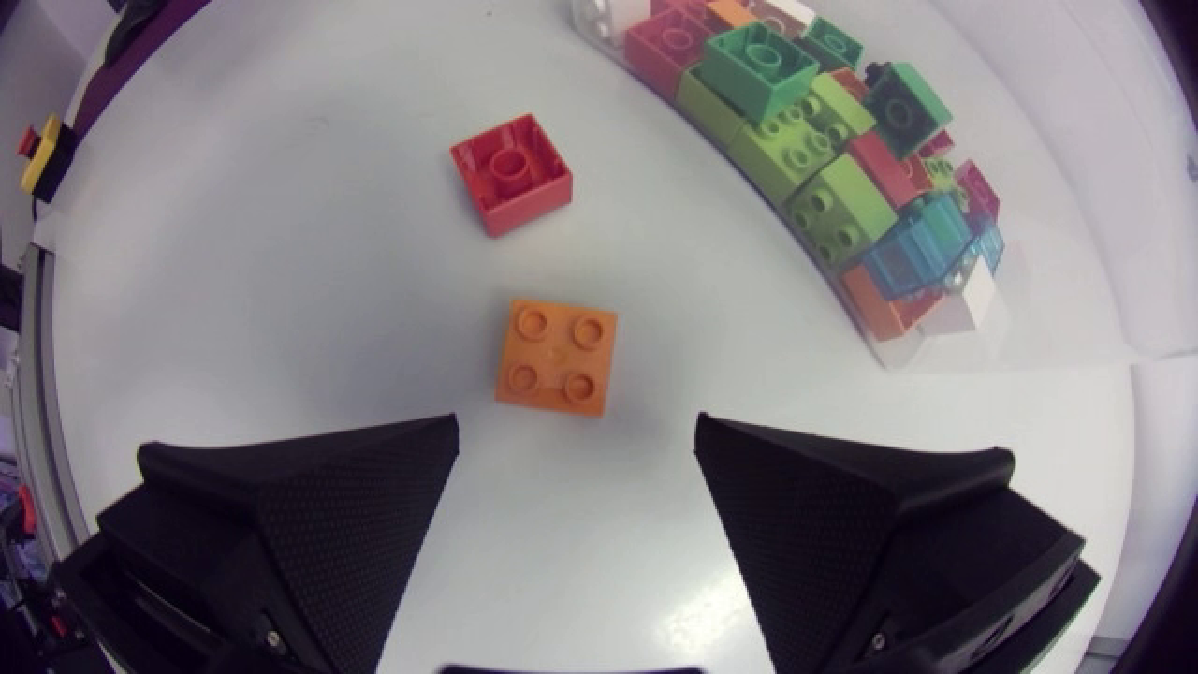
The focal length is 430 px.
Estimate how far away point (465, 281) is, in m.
0.15
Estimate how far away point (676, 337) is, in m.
0.14
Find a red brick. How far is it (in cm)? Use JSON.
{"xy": [510, 173], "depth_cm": 14.4}
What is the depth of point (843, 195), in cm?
11.6
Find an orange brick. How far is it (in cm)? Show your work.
Pixel: (556, 352)
Edge pixels: (548, 411), (563, 303)
Size in pixels = sqrt((563 - 548)**2 + (411 - 303)**2) = 109 px
Real size ~ 3.1 cm
Distance from the camera = focal length * real size / size in pixels = 430 * 3.1 / 109 = 12.2 cm
